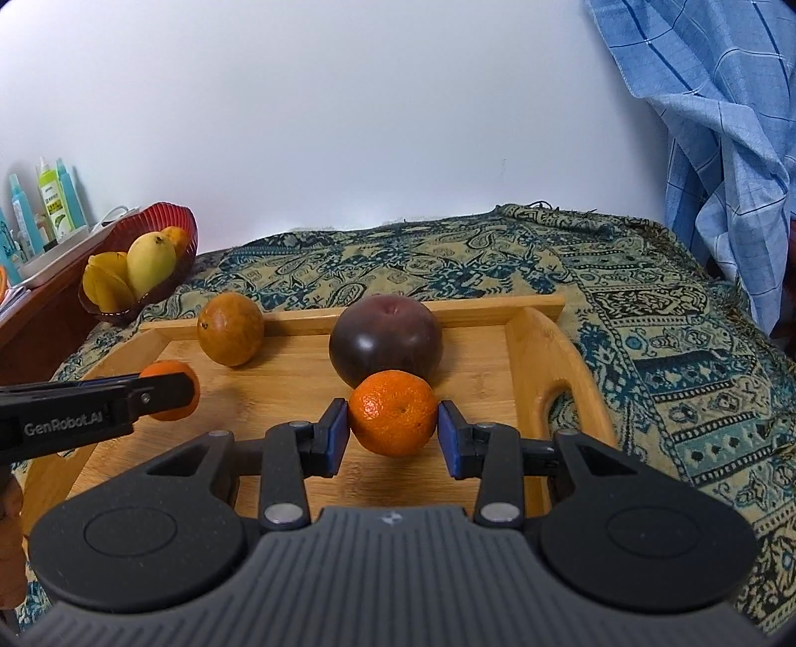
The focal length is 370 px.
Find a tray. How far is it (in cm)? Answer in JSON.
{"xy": [507, 360], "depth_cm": 22.3}
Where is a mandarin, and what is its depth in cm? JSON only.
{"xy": [393, 405], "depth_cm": 13.5}
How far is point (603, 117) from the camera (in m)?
0.461
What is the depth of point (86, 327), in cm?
46.2
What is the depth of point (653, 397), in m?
0.181
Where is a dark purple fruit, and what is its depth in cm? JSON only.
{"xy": [382, 331], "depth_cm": 19.8}
